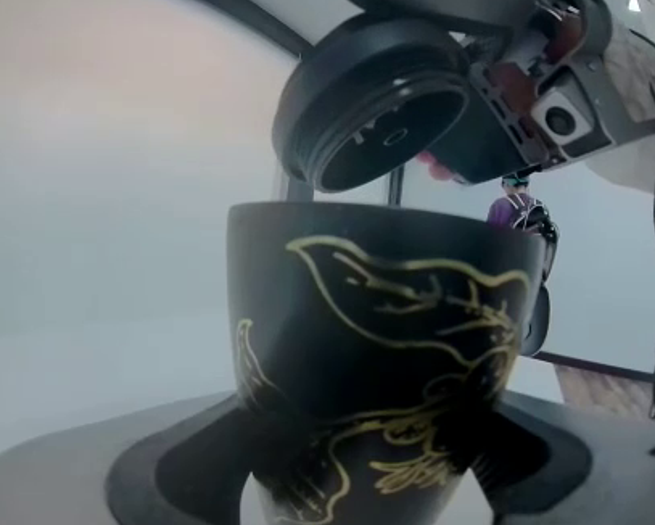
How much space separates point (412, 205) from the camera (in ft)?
5.45

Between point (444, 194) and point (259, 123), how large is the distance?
56.94 inches

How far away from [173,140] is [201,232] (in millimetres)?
307

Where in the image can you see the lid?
(378, 124)

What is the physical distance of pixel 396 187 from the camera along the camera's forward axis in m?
1.67

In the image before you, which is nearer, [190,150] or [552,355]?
[190,150]

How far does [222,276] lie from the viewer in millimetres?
864

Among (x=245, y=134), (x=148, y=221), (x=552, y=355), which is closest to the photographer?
(x=148, y=221)

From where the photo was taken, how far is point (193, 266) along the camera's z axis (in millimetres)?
779

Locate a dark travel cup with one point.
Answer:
(378, 387)

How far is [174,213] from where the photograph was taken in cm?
70.6

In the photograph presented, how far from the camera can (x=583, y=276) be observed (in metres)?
1.45

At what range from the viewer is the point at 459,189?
221.6 cm

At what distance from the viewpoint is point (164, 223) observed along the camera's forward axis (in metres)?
0.69

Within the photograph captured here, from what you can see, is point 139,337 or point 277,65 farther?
point 277,65

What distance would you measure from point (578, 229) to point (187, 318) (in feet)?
9.07

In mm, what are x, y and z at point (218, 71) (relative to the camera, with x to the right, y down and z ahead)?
(-397, -662, 702)

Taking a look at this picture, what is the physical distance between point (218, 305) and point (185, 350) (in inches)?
7.74

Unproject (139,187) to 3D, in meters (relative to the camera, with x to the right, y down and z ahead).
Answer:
(-0.550, -0.217, 0.613)
